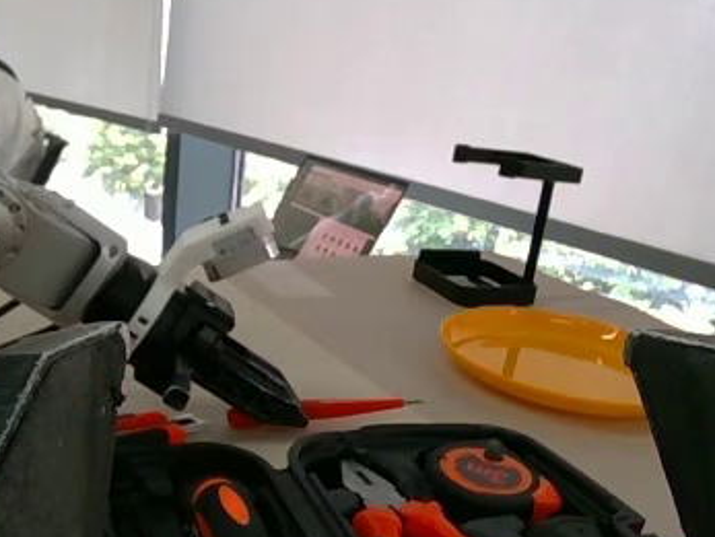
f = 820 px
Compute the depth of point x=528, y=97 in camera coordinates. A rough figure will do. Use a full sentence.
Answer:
Point x=528, y=97 has a depth from the camera of 112 centimeters.
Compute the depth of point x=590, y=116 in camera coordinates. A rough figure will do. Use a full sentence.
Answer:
Point x=590, y=116 has a depth from the camera of 106 centimeters.
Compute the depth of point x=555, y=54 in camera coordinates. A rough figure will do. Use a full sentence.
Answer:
Point x=555, y=54 has a depth from the camera of 109 centimeters.
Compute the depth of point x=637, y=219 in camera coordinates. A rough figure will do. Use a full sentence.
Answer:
Point x=637, y=219 has a depth from the camera of 101 centimeters.
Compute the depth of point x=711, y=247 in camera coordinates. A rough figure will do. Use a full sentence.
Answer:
Point x=711, y=247 has a depth from the camera of 95 centimeters.
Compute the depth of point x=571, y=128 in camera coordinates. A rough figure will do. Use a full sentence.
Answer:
Point x=571, y=128 has a depth from the camera of 107 centimeters.
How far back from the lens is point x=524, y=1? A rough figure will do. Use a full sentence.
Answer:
The distance between the lens and point x=524, y=1 is 111 centimeters.
